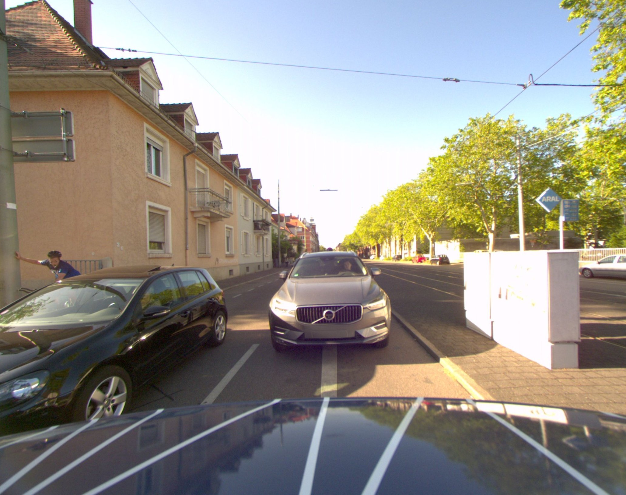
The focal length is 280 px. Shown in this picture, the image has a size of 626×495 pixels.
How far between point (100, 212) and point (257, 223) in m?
18.0

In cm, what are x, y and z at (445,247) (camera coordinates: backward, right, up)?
(-4836, 2381, -4)

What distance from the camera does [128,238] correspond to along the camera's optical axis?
34.2ft

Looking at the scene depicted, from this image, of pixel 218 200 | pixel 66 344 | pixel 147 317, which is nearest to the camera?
pixel 66 344

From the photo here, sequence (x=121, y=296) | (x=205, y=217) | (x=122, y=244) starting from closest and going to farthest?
1. (x=121, y=296)
2. (x=122, y=244)
3. (x=205, y=217)

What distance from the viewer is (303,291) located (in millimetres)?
4776

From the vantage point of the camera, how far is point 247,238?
25506 millimetres

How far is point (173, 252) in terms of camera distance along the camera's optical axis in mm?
13289

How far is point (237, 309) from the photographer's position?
9.43 metres

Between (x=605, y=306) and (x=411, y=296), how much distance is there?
5.14 m

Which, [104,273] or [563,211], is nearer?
[104,273]

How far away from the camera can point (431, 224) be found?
48409mm

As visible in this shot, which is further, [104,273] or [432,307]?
[104,273]

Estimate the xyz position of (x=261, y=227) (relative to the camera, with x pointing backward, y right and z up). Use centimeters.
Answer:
(-2990, -534, 213)

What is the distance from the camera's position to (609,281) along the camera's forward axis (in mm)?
14198

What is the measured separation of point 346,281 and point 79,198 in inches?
381

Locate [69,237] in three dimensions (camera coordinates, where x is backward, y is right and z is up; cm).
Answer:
(-970, -806, 32)

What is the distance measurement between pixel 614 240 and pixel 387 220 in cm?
4253

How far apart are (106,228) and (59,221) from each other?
1606 mm

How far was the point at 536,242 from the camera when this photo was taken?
131 feet

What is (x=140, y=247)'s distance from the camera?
11.0m

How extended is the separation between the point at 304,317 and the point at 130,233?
9.56 m

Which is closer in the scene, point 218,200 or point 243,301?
point 243,301
